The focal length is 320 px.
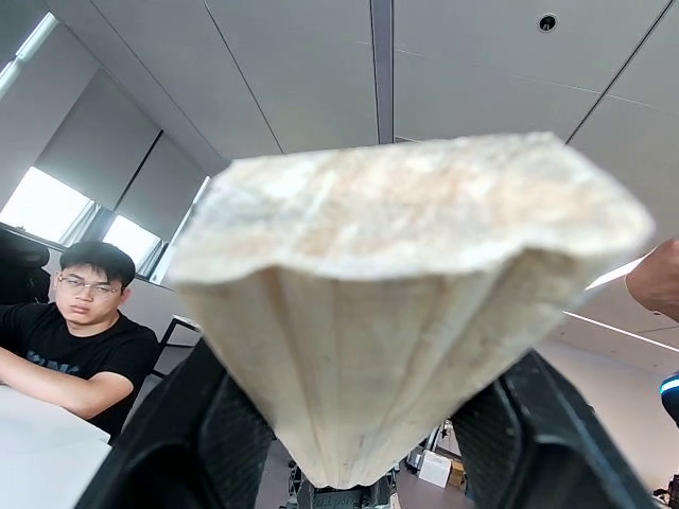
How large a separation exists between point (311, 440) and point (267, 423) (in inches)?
0.54

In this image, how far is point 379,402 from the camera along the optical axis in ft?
0.202

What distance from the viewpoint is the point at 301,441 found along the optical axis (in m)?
0.082

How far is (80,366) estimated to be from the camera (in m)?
0.947

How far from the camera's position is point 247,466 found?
65mm

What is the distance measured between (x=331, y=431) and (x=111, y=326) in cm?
123.4

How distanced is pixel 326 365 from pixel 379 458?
57 mm

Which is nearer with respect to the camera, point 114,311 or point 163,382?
point 163,382

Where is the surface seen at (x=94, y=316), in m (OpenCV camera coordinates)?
(-0.771, 0.123, 0.970)

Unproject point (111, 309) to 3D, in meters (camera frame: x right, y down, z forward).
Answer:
(-0.747, 0.104, 1.008)

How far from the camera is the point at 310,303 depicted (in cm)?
4.6

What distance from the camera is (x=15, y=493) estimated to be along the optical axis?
1.579 feet

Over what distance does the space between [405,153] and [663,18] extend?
80.34 inches

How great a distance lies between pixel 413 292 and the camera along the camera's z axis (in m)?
0.044

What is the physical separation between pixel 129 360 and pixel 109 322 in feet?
0.477

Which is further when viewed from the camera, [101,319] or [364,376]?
[101,319]

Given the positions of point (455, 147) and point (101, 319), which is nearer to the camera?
point (455, 147)

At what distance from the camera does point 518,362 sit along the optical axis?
60 mm

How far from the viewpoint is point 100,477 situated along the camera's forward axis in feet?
0.165

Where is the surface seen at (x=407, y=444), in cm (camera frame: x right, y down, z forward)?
(1.5, 4.5, 8.6)

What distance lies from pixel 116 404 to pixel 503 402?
1174mm
